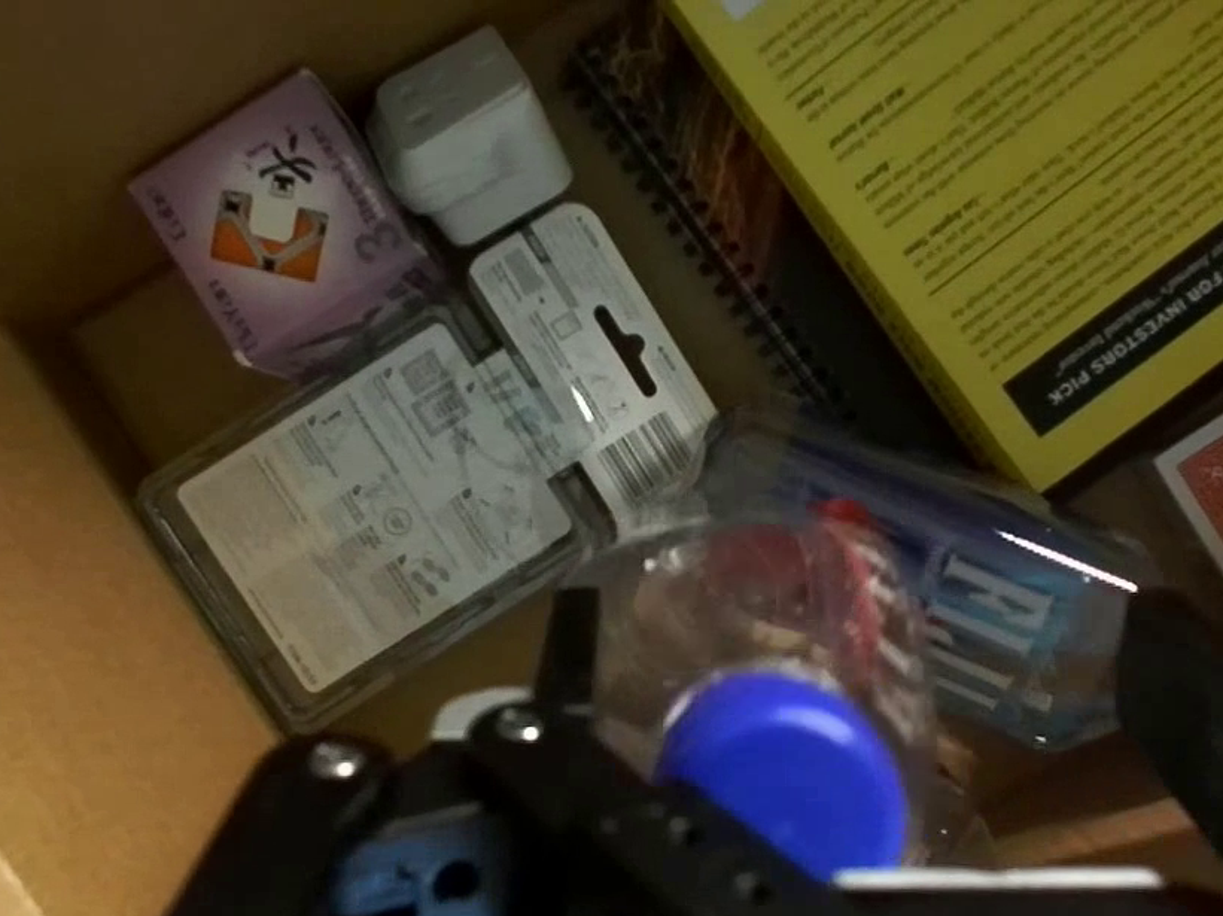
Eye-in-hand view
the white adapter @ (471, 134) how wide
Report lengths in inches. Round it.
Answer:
2 in or so.
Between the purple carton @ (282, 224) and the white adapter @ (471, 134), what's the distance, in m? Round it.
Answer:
approx 0.06 m
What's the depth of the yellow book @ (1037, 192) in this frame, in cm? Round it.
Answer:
Somewhere near 33 cm.
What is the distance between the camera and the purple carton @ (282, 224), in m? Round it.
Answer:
0.31 m from the camera.
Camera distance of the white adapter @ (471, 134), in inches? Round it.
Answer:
Depth: 12 in.
